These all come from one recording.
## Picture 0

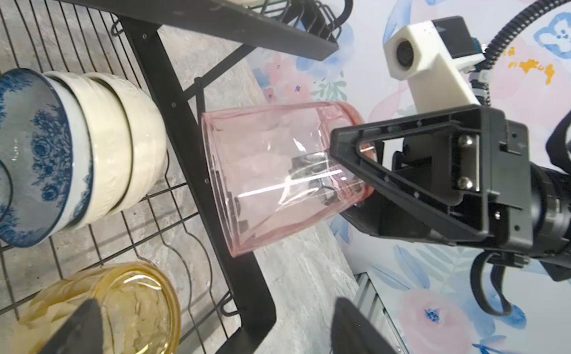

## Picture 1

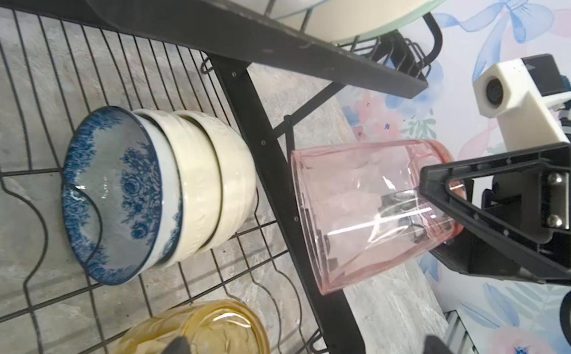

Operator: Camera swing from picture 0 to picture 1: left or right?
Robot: left
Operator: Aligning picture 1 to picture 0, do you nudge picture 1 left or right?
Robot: left
